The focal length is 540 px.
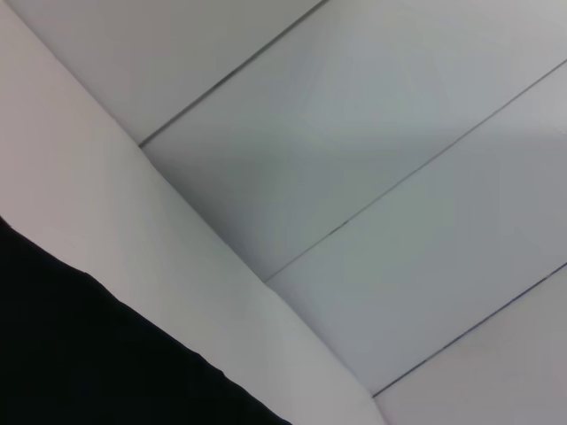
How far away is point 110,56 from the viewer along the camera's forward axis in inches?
31.95

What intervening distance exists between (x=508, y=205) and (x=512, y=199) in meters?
0.01

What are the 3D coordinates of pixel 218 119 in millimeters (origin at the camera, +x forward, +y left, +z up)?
(890, 97, 160)

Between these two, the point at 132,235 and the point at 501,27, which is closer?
the point at 132,235

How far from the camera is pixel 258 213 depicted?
986 millimetres

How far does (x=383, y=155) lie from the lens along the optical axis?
0.97 m

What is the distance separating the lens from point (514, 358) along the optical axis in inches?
41.47

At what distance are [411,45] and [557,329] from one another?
60.8cm

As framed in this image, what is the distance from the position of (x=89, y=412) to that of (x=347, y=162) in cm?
70.7

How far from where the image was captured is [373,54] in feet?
2.91

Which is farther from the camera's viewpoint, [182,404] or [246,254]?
[246,254]

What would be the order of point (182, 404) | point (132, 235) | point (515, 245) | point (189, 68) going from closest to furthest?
point (182, 404) < point (132, 235) < point (189, 68) < point (515, 245)

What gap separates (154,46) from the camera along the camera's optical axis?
0.82 meters

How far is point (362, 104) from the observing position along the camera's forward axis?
920mm

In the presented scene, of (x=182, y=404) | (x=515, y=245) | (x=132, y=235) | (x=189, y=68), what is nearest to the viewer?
(x=182, y=404)

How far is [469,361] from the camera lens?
1099mm

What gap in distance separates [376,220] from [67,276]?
705mm

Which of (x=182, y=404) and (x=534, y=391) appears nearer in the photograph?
(x=182, y=404)

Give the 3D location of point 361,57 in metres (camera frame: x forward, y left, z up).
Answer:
(0.885, -0.138, 0.258)

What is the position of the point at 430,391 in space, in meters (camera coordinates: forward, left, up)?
(1.106, -0.310, -0.358)

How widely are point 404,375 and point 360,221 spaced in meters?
0.37

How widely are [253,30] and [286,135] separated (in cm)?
17.9

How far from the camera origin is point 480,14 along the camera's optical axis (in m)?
0.89
